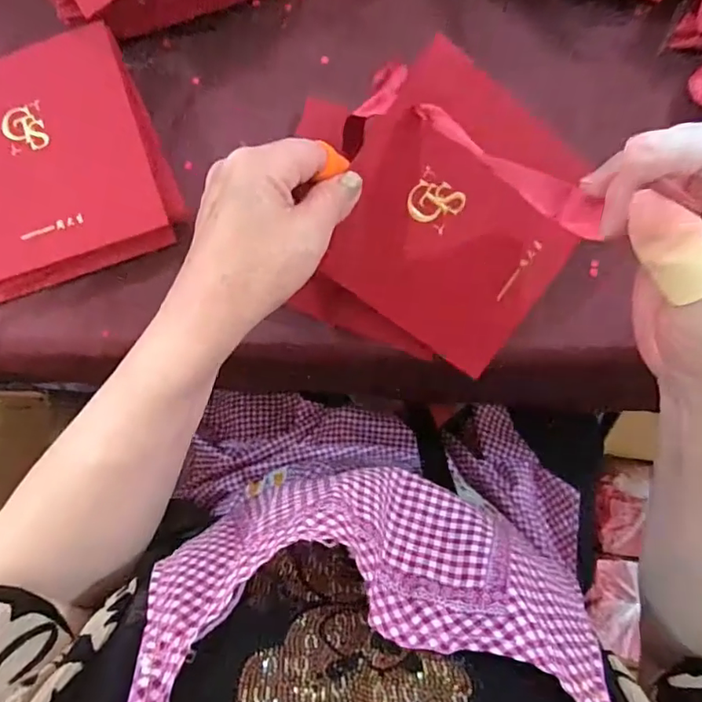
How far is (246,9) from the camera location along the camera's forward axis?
389 mm

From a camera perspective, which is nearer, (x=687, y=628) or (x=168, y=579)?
(x=168, y=579)

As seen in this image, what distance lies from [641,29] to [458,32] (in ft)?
0.398

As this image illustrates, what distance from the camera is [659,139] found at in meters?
0.193

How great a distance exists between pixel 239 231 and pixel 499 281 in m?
0.161

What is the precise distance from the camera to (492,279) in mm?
325

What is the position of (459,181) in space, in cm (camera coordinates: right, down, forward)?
(6.2, -9.7, 30.9)

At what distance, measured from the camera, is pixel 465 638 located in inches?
8.82

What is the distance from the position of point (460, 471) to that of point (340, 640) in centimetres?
31.8

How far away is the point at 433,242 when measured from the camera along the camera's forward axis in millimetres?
316

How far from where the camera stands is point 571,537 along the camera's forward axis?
48.4cm

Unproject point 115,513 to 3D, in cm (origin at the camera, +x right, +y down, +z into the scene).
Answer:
(-12.8, 8.9, 29.5)

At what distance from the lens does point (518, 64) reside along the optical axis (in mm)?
379

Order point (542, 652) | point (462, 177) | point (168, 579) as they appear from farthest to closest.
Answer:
point (462, 177), point (168, 579), point (542, 652)

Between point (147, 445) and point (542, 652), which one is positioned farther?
point (147, 445)

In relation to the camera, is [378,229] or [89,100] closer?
[378,229]

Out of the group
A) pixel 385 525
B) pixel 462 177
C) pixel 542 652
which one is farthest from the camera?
pixel 462 177

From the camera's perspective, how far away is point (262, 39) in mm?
388

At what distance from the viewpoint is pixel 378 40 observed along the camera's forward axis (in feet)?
1.252

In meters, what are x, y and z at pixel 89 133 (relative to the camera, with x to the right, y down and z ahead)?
(-0.167, -0.139, 0.345)

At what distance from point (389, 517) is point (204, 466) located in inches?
11.01

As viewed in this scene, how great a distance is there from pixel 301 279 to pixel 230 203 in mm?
48

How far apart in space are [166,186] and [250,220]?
138mm
